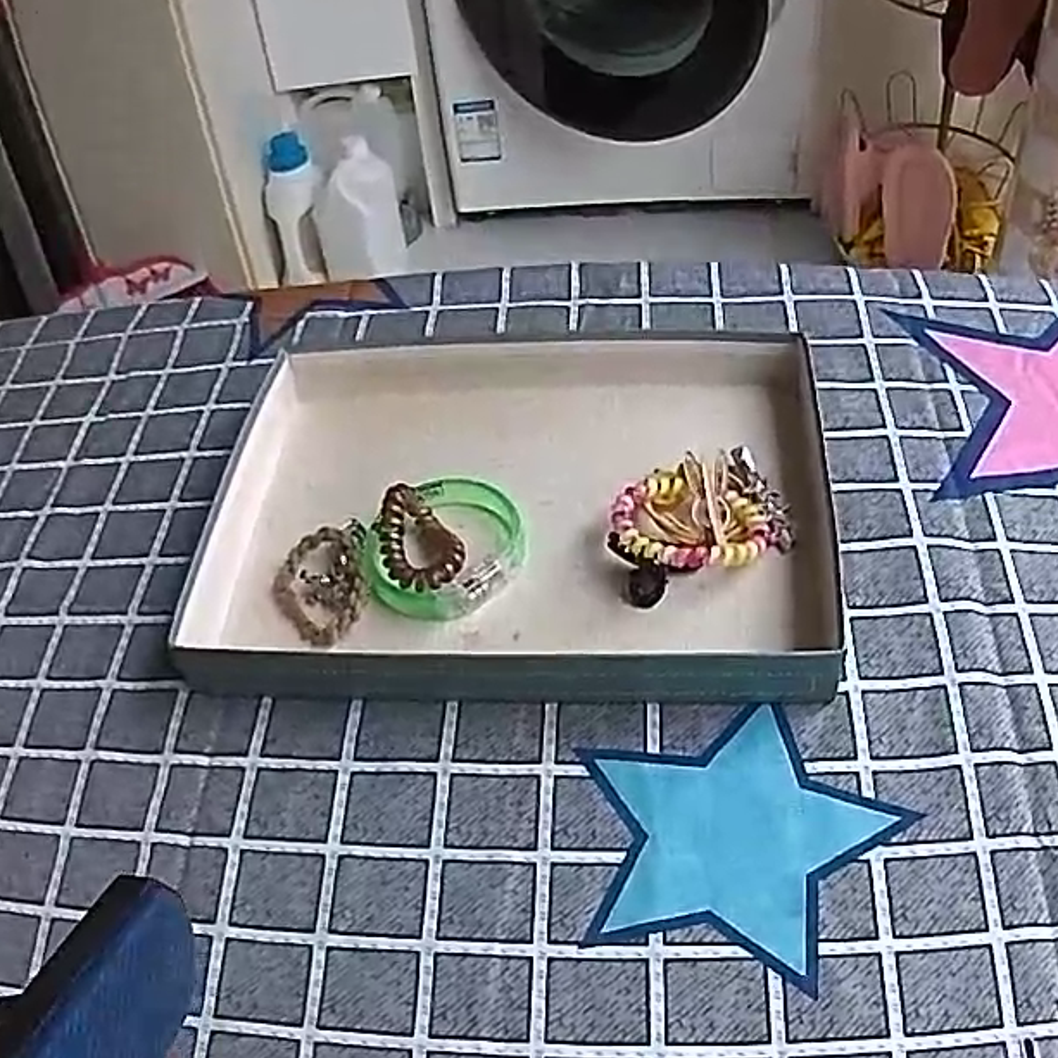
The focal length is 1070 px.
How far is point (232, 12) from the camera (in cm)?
128.4
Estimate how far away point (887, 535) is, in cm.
49.8
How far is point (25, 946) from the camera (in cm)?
37.6
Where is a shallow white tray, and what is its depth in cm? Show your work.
Pixel: (563, 423)
Endpoints: (211, 517), (832, 517)
Size in pixels = 832 - 211 = 621 px
Physical size: about 30.3 cm
Distance = focal length * physical size / size in pixels = 1070 * 30.3 / 621 = 52.2 cm
